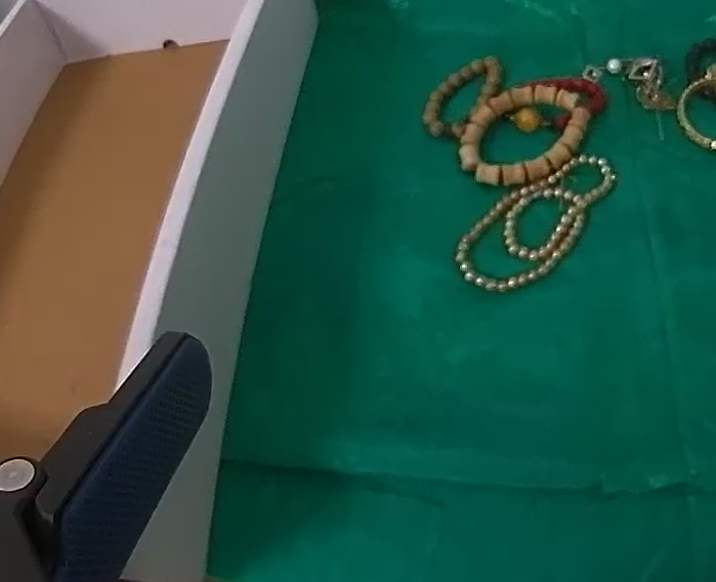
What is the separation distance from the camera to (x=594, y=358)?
0.353 metres

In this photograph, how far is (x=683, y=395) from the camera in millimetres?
327

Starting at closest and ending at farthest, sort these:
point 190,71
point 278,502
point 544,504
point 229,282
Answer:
point 544,504 → point 278,502 → point 229,282 → point 190,71

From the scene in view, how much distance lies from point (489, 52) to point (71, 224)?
1.244 ft

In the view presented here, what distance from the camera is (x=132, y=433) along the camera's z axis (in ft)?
0.306

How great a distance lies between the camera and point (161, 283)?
0.327 metres

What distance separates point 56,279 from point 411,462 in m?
0.315

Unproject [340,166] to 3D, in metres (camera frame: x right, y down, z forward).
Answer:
(-0.013, -0.091, 0.461)

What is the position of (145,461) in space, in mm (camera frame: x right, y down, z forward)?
(-35, 29, 97)

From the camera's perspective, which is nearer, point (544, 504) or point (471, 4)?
point (544, 504)

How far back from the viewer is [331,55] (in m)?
0.517

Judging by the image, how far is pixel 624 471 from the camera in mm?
318

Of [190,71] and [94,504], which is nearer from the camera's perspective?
[94,504]

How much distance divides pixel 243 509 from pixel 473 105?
327 millimetres

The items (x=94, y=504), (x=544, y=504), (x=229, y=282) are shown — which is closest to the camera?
(x=94, y=504)

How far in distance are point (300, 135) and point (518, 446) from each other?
0.285 m

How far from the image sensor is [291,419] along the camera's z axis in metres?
0.384

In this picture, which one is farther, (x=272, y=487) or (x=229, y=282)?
(x=229, y=282)

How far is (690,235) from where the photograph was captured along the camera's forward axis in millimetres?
368

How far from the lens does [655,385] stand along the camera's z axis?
33.4 centimetres

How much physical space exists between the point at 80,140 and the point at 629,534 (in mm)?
539

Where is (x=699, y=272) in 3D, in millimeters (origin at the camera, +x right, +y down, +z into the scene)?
(211, -5, 356)

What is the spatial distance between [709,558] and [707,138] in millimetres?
286
